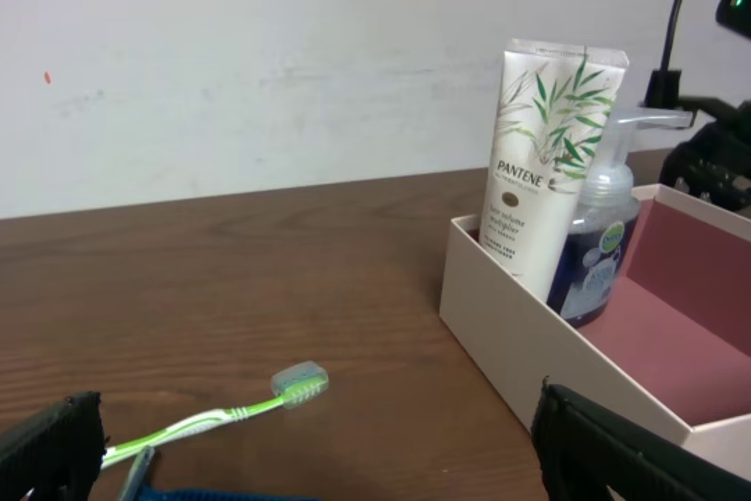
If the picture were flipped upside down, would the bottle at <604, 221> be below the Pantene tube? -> No
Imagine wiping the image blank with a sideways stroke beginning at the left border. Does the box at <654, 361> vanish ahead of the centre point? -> No
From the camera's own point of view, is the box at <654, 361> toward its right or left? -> Right
